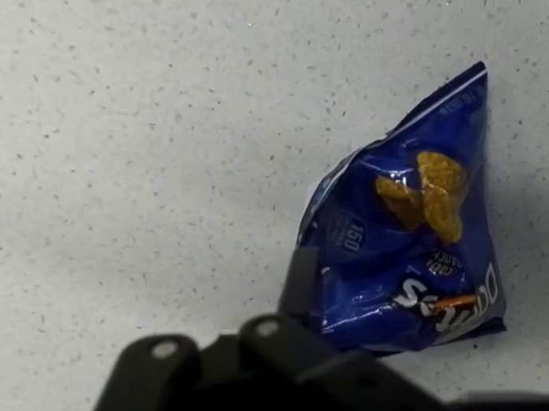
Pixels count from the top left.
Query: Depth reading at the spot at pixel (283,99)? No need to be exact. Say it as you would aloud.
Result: Twelve inches
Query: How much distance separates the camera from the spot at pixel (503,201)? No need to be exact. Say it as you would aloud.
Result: Twelve inches
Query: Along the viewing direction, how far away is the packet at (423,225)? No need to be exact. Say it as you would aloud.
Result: Ten inches
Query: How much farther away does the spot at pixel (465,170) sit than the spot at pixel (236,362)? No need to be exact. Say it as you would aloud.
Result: Six inches
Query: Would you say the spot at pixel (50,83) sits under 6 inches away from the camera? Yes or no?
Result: No
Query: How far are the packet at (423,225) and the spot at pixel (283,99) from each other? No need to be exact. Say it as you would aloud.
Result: Four inches
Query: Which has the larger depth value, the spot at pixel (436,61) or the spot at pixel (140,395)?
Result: The spot at pixel (436,61)
